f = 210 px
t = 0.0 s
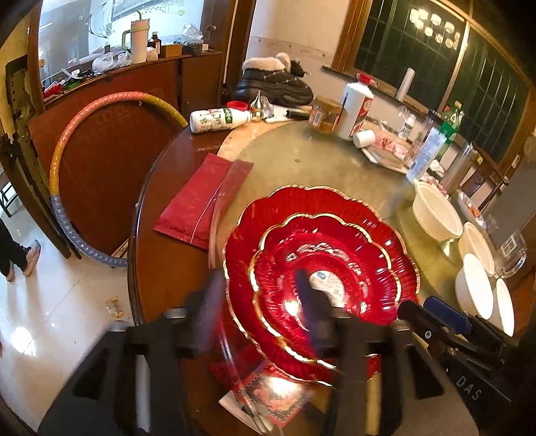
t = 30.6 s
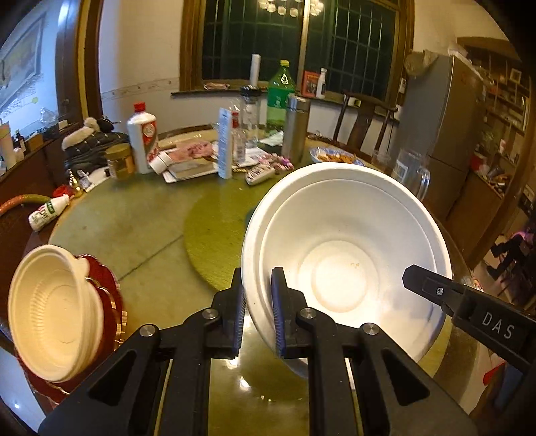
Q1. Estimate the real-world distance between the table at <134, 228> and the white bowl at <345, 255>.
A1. ~37.6 centimetres.

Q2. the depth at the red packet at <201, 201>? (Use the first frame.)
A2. ~27.5 centimetres.

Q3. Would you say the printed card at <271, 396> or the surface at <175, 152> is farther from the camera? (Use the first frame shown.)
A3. The surface at <175, 152>.

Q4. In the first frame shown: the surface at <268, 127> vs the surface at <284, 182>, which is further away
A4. The surface at <268, 127>.

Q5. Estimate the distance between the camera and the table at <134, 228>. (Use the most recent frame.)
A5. ~35.9 centimetres.

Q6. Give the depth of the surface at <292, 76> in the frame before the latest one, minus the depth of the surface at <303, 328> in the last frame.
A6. 45.8 centimetres.

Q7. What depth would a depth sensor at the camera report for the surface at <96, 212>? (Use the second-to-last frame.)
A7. ~81.1 centimetres.

